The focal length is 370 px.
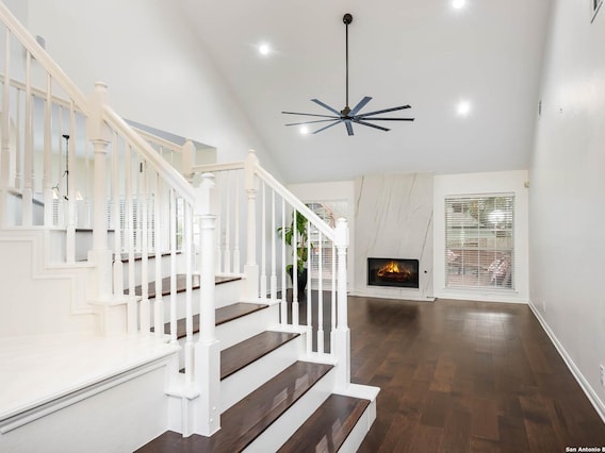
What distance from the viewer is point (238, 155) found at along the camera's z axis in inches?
254

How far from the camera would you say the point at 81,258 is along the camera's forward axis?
9.80 feet

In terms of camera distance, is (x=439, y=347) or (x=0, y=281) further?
(x=439, y=347)

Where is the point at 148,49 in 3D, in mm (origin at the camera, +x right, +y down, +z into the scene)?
(-1930, -2230, 4783)

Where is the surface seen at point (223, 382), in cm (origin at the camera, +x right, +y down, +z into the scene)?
(-41, 80, 195)

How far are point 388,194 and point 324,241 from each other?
1.71 meters

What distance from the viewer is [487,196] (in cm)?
689

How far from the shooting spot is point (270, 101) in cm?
635

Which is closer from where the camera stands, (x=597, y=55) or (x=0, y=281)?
(x=0, y=281)

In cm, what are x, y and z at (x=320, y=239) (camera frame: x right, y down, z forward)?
(14, 10, 283)

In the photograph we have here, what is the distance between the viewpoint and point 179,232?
15.4 feet

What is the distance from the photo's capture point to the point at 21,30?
2086 mm

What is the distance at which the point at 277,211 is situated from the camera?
7924mm

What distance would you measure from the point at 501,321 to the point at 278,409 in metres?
4.48

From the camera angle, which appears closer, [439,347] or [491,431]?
[491,431]

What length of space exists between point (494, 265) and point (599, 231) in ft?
15.1

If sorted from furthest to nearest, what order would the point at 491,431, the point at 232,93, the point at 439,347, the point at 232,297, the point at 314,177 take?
1. the point at 314,177
2. the point at 232,93
3. the point at 439,347
4. the point at 232,297
5. the point at 491,431

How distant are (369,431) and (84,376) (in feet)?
5.58

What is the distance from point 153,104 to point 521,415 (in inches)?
198

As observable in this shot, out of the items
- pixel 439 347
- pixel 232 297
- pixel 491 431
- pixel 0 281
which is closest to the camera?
pixel 0 281

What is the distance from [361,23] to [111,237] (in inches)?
160

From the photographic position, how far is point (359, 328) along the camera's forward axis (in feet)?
16.2

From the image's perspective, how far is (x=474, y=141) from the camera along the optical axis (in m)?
6.24
